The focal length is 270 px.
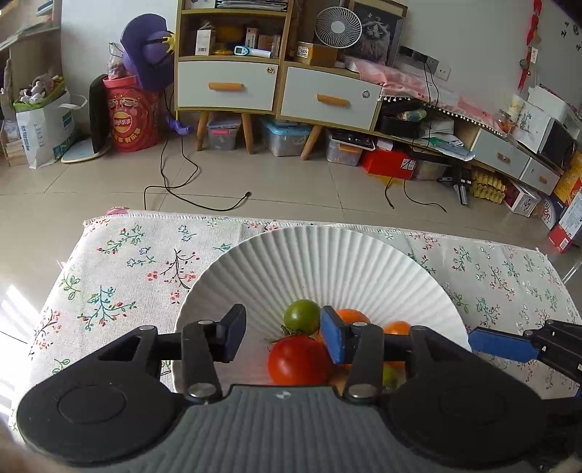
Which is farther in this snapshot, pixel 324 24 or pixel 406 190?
pixel 406 190

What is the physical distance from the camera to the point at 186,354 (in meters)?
0.077

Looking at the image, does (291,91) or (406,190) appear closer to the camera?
(291,91)

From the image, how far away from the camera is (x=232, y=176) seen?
93.5 centimetres

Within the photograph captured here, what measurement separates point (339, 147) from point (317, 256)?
954 mm

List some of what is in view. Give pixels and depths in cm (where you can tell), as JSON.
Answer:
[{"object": "red tomato", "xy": [300, 360], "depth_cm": 14.9}, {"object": "orange", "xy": [351, 316]}, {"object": "round green fruit", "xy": [302, 317], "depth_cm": 17.8}, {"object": "ribbed white plate", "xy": [327, 262], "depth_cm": 22.1}]

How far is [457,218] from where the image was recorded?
98.9 centimetres

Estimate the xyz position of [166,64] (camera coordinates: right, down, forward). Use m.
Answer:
(-0.442, -0.699, 0.779)

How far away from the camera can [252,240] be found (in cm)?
20.7

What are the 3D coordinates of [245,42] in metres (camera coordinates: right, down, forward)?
(-0.143, -0.787, 0.807)

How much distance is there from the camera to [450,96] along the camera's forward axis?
86.2 centimetres

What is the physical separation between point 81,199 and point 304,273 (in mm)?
933

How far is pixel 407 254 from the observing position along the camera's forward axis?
27.8cm

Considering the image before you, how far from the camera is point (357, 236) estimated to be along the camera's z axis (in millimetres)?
227

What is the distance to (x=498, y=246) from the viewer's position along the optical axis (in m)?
0.327

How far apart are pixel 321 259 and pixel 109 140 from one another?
4.038 feet

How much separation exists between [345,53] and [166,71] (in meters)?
0.731

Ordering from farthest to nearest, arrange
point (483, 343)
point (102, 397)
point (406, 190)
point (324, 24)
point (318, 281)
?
point (406, 190) → point (324, 24) → point (318, 281) → point (483, 343) → point (102, 397)
